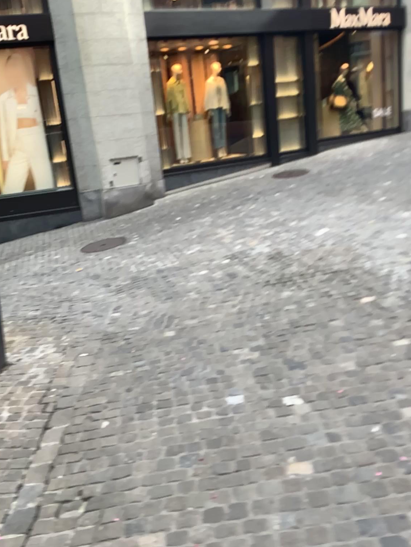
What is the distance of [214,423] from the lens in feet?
9.83

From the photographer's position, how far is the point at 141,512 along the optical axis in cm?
241

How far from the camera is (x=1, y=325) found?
16.1 feet

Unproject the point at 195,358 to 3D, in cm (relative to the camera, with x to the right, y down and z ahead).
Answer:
(-7, 57, 387)

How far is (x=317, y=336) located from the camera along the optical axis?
3812mm

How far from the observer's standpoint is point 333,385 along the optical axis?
10.3ft

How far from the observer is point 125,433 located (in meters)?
3.07

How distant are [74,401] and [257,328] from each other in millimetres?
1383

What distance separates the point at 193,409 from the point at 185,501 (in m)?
0.79

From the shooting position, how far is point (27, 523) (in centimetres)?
249

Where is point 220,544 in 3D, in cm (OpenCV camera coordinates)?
(5, 100, 214)

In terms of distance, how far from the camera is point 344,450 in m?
2.55

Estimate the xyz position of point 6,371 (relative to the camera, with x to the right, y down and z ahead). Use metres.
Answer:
(-1.41, 0.70, 4.09)

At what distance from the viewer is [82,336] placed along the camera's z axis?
4.69m

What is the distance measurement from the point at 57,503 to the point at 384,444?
4.82 ft
